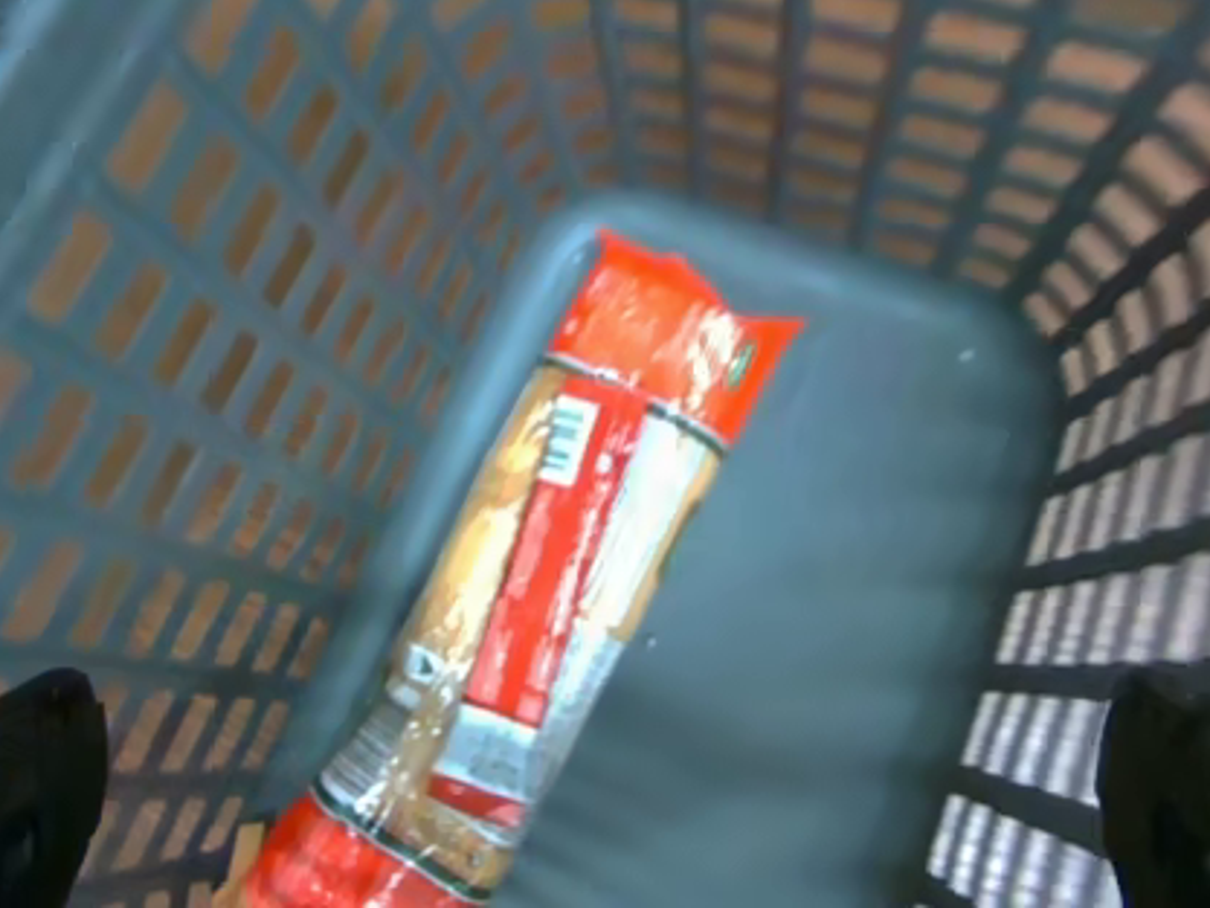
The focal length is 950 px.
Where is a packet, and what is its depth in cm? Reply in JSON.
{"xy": [398, 836], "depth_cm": 32.8}
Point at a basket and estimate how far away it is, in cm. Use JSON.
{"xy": [1051, 120], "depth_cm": 28.6}
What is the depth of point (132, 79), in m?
0.215
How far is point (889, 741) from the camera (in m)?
0.346
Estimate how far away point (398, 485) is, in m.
0.390
